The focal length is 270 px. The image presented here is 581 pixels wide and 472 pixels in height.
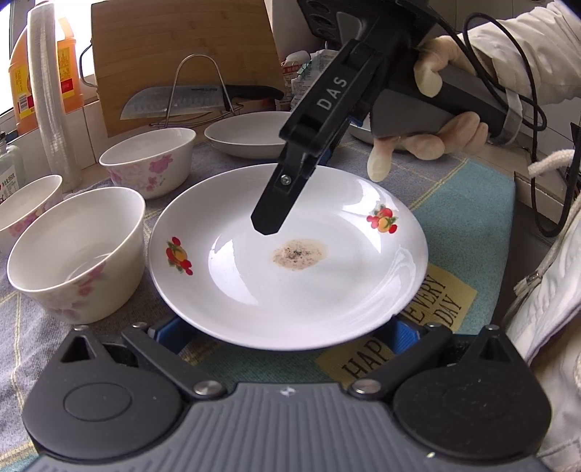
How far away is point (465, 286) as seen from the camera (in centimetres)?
16.8

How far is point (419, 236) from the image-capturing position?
157 millimetres

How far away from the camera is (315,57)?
1.601 ft

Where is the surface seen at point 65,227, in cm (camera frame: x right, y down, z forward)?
(-17.1, -1.1, 15.4)

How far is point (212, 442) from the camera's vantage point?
0.042 m

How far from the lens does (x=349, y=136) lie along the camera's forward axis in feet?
1.387

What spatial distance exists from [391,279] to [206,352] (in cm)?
11.2

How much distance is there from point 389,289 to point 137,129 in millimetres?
417

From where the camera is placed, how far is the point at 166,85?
33.8 cm

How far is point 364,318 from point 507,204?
0.992 ft

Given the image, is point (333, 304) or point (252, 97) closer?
point (333, 304)

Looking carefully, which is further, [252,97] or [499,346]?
[252,97]

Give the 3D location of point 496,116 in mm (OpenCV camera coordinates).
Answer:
(147, -90, 136)

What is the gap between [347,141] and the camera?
39.9 cm

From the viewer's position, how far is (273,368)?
0.419 ft

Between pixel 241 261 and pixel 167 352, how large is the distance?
10.5 centimetres

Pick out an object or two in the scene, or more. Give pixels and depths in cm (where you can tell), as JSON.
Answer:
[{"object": "wooden cutting board", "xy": [182, 47], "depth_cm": 33.4}, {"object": "oil bottle", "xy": [22, 80]}, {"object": "white plate", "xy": [287, 261], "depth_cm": 18.1}, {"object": "knife", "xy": [174, 102], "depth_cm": 35.0}]

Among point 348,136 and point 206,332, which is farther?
point 348,136
